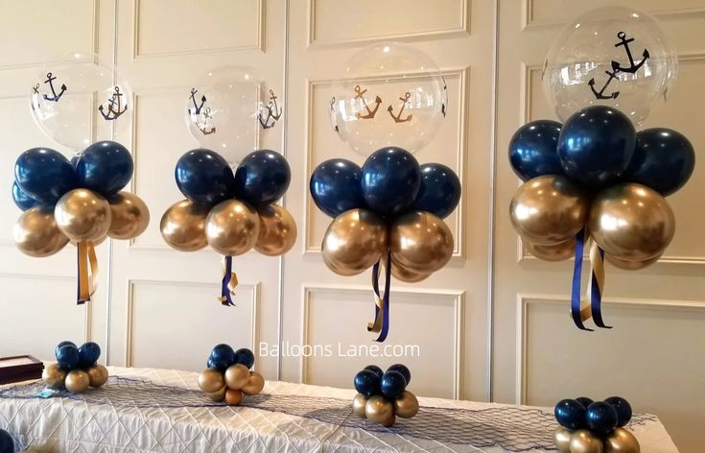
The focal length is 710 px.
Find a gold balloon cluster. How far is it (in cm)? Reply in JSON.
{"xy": [74, 377], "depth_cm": 322.0}
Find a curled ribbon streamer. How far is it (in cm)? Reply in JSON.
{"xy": [381, 300], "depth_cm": 282.6}
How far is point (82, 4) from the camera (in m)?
4.156
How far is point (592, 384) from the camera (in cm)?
332.0
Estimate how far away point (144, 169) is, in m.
4.017
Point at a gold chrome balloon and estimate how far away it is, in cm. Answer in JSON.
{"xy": [632, 222], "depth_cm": 222.9}
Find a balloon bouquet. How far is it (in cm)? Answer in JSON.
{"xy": [601, 154], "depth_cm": 226.2}
